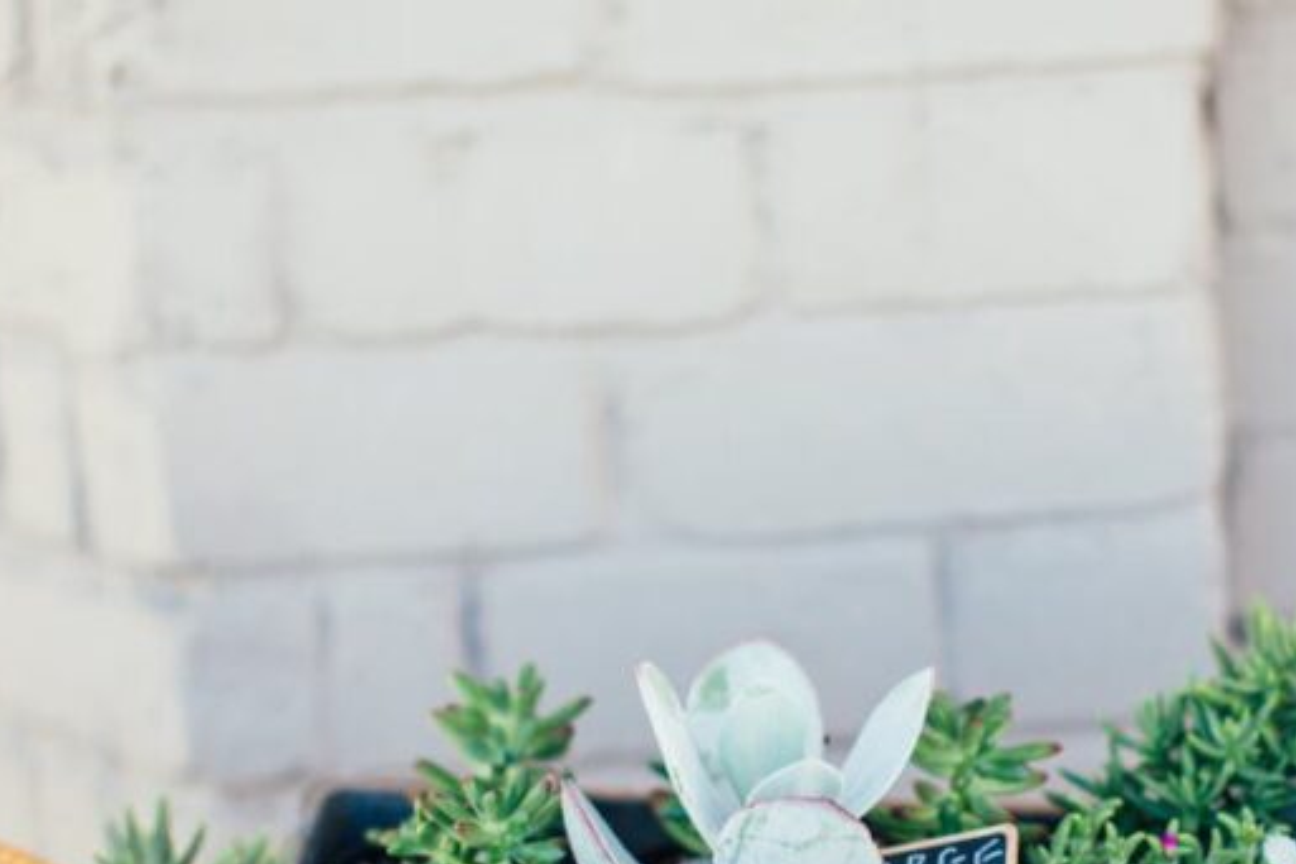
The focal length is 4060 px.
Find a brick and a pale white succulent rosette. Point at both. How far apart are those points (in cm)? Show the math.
Brick: at (925, 415), depth ~ 160.8 cm
Pale white succulent rosette: at (754, 812), depth ~ 124.7 cm
Difference across the image ~ 15.5 cm
Depth difference = 160.8 - 124.7 = 36.1 cm
Straight-line distance = sqrt(difference across the image**2 + depth difference**2) = sqrt(15.5**2 + 36.1**2) = 39.3 cm
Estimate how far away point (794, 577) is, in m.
1.629
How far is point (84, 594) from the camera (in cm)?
162.7
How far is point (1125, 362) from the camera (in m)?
1.608
